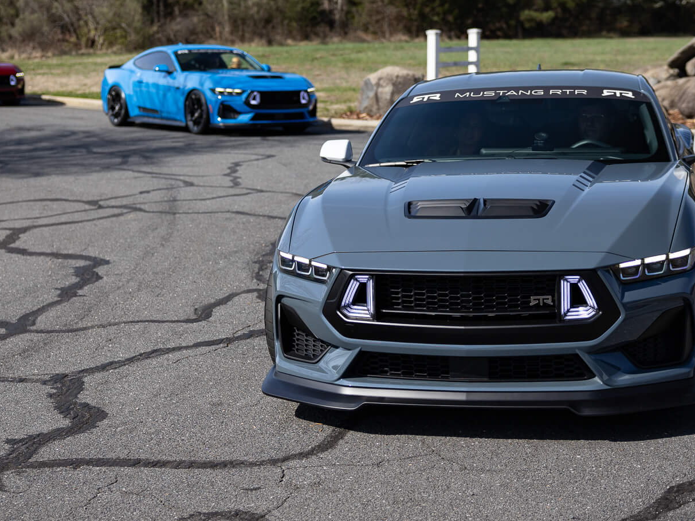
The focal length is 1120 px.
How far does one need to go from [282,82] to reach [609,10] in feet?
176

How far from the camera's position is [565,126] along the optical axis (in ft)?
20.0

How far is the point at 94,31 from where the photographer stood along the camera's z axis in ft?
154

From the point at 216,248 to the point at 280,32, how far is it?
44.5m

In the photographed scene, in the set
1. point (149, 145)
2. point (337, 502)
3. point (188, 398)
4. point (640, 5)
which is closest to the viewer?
point (337, 502)

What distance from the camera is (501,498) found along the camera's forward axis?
399 centimetres

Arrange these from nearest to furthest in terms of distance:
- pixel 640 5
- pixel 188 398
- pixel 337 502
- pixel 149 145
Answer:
1. pixel 337 502
2. pixel 188 398
3. pixel 149 145
4. pixel 640 5

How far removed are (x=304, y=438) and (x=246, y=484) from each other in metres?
0.55

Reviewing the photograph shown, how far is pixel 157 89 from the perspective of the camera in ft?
63.1

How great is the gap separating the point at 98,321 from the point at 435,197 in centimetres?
256

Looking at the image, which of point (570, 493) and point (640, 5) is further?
point (640, 5)

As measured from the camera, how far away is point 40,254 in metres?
8.73

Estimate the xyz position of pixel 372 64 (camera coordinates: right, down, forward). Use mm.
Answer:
(763, -6071, 34434)

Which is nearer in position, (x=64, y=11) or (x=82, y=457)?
(x=82, y=457)

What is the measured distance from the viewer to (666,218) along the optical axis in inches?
187

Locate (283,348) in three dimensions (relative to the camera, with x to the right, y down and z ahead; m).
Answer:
(-0.27, 0.38, 4.81)

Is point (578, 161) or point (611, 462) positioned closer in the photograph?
point (611, 462)

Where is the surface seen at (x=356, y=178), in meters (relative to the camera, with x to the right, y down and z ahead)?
(0.04, -0.42, 5.69)

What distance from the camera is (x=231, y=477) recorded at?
4254mm

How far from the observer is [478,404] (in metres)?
4.34

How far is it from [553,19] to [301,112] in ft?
168

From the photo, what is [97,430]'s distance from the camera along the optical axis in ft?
15.8

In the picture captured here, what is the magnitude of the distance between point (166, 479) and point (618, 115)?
330cm
